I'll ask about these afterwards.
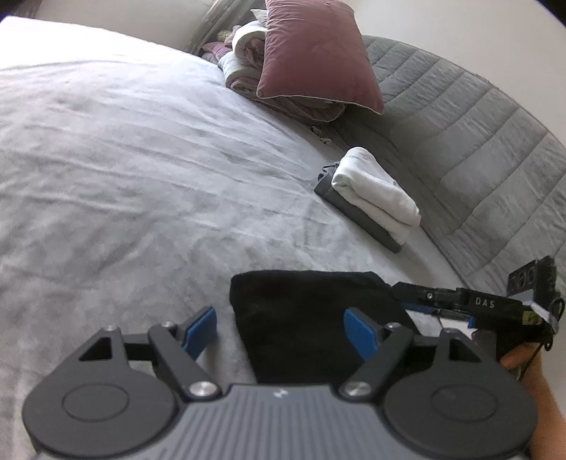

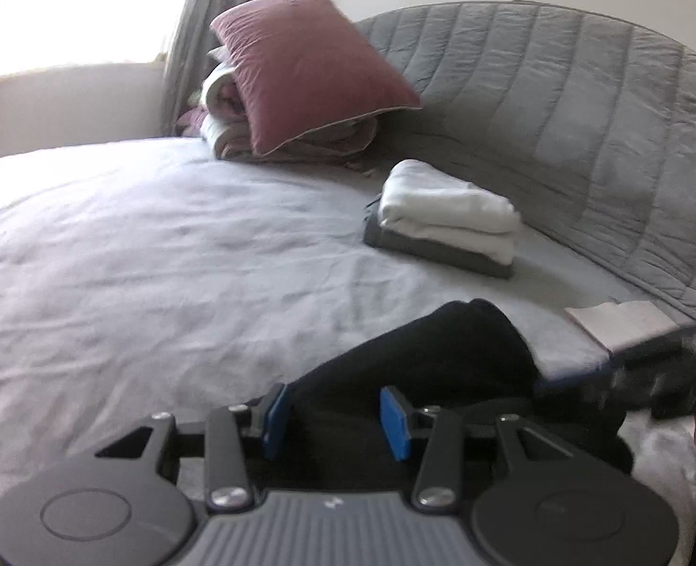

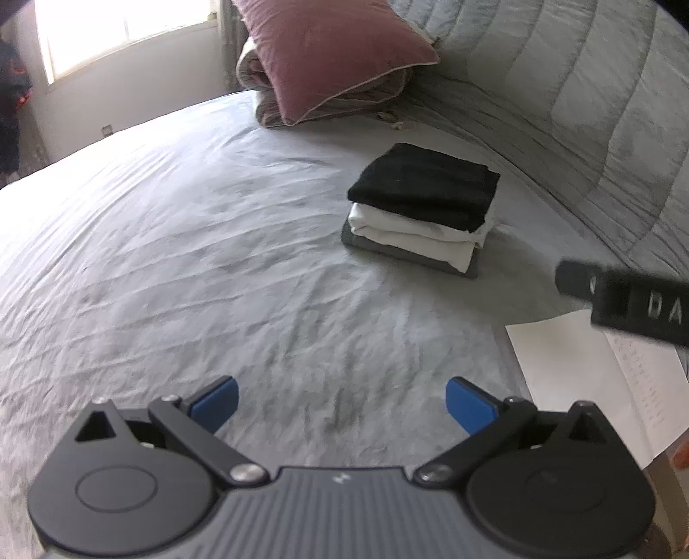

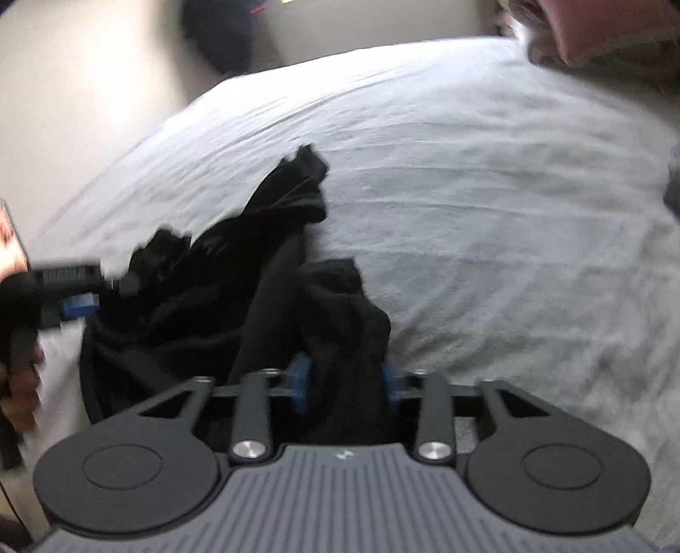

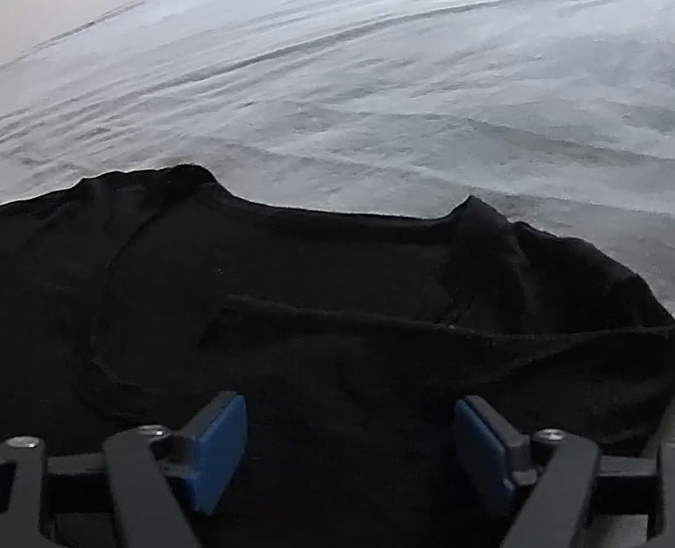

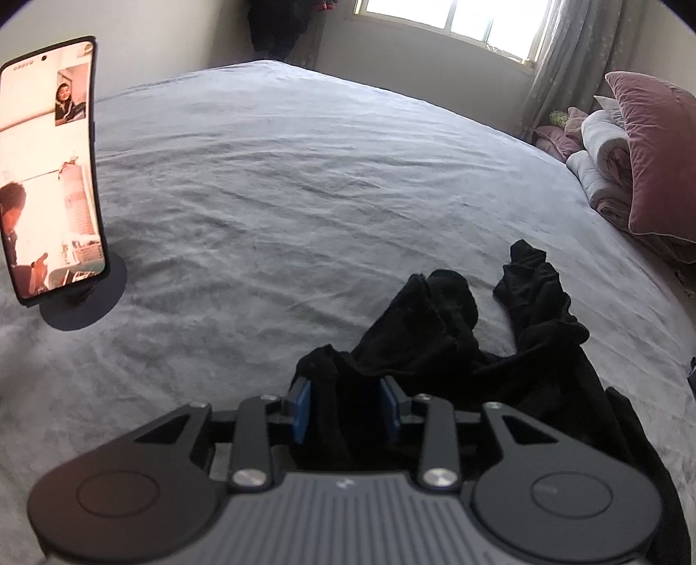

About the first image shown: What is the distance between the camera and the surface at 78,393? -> 4.6 centimetres
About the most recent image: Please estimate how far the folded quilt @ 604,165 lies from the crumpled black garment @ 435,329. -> 97.6 centimetres
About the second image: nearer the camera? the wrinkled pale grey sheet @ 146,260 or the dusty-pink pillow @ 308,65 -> the wrinkled pale grey sheet
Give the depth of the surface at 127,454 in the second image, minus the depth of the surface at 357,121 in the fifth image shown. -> -29.4 centimetres
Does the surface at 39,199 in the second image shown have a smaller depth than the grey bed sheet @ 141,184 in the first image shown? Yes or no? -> no
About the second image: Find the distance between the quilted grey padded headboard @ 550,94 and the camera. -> 65.1 centimetres
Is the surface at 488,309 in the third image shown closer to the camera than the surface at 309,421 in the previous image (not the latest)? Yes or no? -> no
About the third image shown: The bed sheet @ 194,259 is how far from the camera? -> 45.8 centimetres
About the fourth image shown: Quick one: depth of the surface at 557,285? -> 15.9 centimetres
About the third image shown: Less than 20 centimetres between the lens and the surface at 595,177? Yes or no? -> no
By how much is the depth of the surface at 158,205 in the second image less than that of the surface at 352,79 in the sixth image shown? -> 156.5 centimetres
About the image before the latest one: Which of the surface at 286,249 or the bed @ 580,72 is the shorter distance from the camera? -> the surface at 286,249
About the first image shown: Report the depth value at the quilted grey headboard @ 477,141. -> 64.7 centimetres
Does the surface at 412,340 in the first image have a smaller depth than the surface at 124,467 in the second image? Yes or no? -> no
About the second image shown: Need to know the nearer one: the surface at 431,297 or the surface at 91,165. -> the surface at 431,297
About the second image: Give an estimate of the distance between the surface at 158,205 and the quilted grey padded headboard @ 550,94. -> 84.4 centimetres
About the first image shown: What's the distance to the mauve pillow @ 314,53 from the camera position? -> 64.8 centimetres
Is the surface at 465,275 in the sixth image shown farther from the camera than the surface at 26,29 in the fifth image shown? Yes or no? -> no
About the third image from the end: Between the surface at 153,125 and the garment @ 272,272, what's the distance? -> 217.7 centimetres
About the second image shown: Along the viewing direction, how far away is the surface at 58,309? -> 19.6 centimetres
